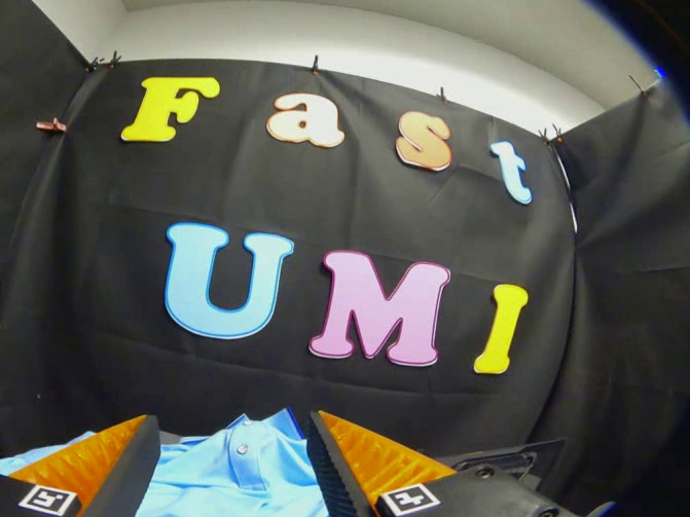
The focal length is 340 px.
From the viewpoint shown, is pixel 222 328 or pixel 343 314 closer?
pixel 222 328

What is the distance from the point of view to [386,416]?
2.711 feet

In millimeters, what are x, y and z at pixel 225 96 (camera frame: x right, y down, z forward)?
(-335, -606, 915)

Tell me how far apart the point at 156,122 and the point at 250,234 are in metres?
0.511

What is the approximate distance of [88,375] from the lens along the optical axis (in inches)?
24.69

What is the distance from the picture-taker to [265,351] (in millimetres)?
785

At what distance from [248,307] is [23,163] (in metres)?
0.796

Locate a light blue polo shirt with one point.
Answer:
(231, 511)

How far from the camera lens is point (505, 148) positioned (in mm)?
1147

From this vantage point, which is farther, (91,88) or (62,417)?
(91,88)

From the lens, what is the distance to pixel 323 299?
85.7cm

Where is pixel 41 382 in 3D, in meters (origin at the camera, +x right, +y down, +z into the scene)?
(-0.774, 0.388, 0.561)

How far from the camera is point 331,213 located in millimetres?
915

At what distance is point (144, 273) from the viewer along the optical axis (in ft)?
2.383

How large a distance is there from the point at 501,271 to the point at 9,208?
144.5 centimetres

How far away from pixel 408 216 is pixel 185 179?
0.637 metres

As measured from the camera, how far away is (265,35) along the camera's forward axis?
3.493ft

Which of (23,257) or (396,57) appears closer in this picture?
(23,257)
